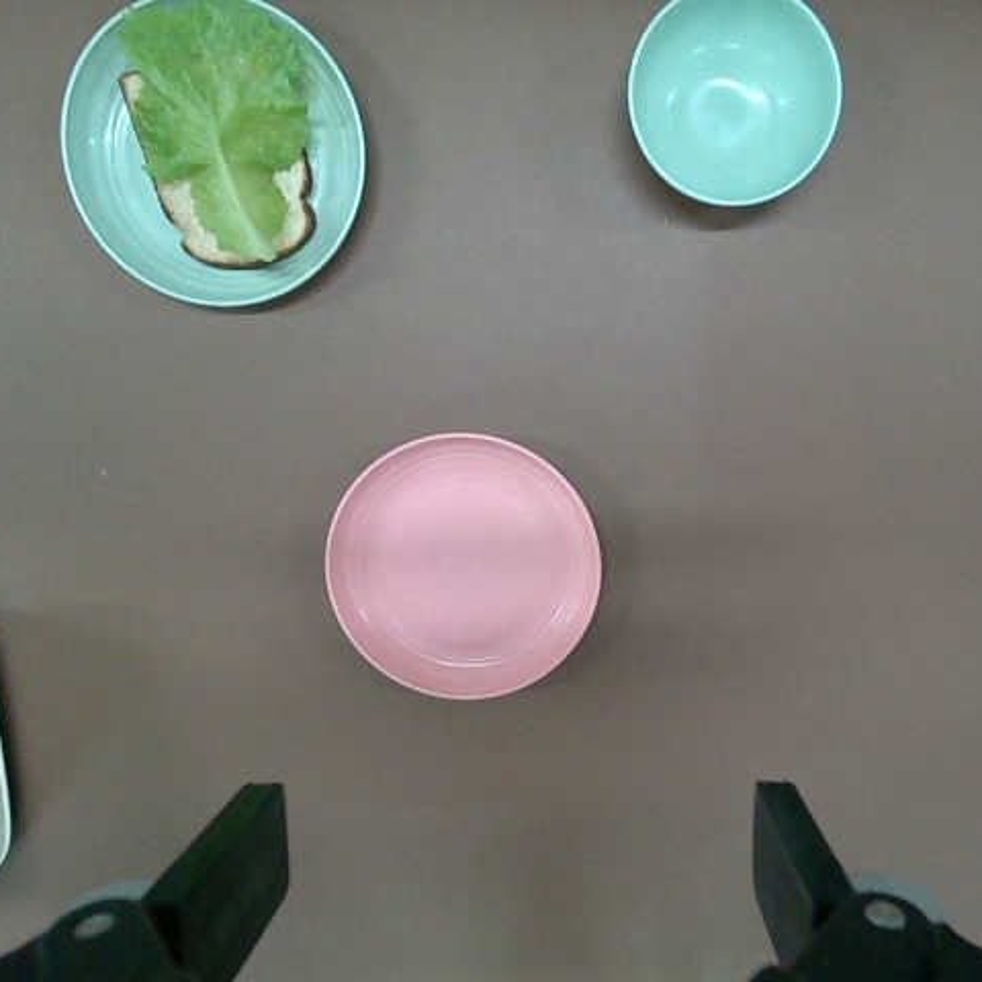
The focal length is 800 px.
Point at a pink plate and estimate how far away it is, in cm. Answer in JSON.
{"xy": [465, 563], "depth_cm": 59.2}
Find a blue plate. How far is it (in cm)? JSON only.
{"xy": [737, 91], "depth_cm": 53.2}
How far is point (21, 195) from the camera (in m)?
0.546
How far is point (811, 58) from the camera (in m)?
0.503
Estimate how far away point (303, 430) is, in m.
0.577
